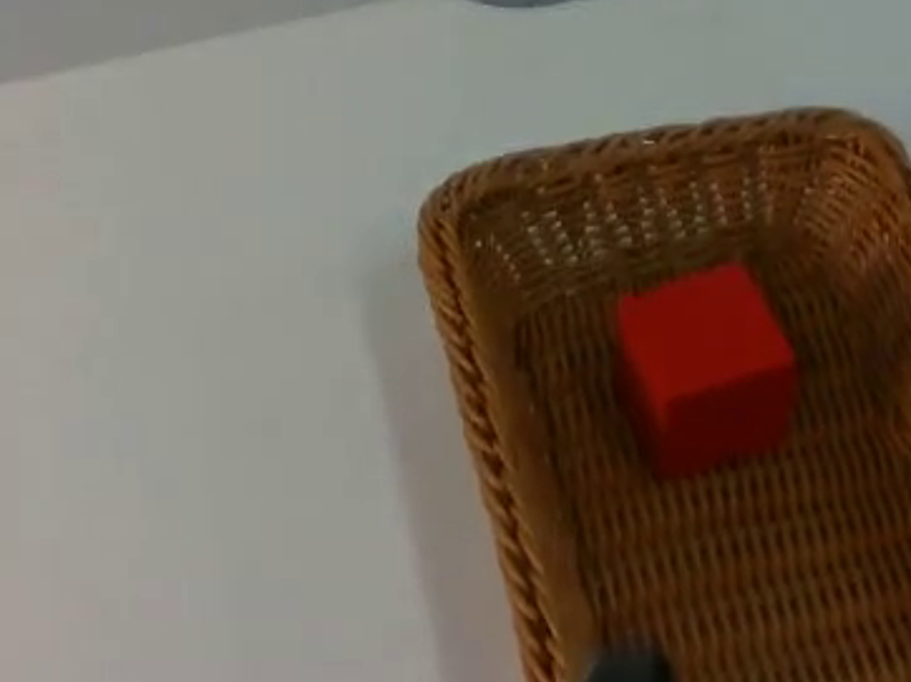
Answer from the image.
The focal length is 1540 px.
Operator: If this image were projected onto a see-through screen, is the red cube at (705, 358) on the left or right for viewers on the projector's side?
Options: right | left
Robot: right
Operator: If this picture were projected onto a screen, which side would the red cube at (705, 358) be on for the audience in front: right or left?
Options: right | left
Robot: right
